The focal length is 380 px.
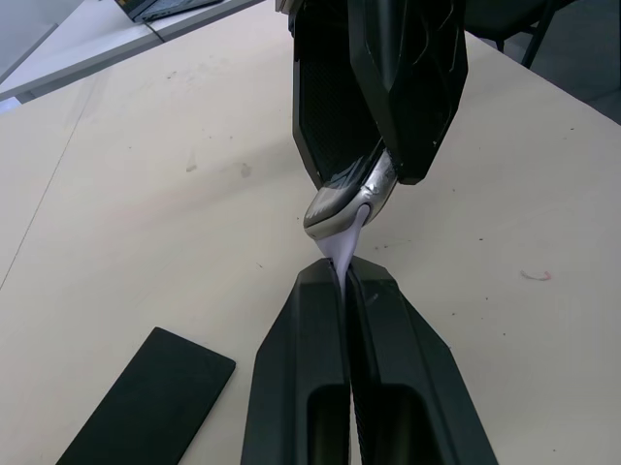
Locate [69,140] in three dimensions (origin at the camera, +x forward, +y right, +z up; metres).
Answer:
(0.454, -0.285, 0.111)

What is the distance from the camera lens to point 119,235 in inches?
11.19

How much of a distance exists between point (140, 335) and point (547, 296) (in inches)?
8.05

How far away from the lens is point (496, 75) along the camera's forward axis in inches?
10.66

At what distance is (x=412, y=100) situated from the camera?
8.3 cm

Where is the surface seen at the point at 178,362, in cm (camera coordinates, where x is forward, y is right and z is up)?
(18.6, -6.3, -6.4)

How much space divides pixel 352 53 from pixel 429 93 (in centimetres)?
1.9

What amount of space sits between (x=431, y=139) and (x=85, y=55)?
93.6cm

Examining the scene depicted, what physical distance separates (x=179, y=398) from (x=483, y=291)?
5.74 inches

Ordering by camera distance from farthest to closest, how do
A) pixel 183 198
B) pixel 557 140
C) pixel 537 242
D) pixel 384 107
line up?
pixel 183 198 > pixel 557 140 > pixel 537 242 > pixel 384 107

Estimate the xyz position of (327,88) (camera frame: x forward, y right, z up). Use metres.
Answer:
(0.130, 0.007, 0.049)

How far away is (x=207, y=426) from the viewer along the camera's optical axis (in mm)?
165

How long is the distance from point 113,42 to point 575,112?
857 mm

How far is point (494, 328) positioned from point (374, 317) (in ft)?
0.358

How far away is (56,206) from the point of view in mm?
349

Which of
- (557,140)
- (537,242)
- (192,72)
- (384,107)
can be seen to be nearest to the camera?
(384,107)

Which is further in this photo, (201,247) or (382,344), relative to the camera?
(201,247)

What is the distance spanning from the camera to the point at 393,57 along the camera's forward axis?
0.079 m

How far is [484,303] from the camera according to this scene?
0.532ft

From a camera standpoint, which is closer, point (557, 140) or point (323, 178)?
point (323, 178)

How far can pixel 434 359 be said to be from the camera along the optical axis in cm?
6.4

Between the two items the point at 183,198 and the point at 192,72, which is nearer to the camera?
the point at 183,198

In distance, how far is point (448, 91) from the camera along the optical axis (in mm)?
88
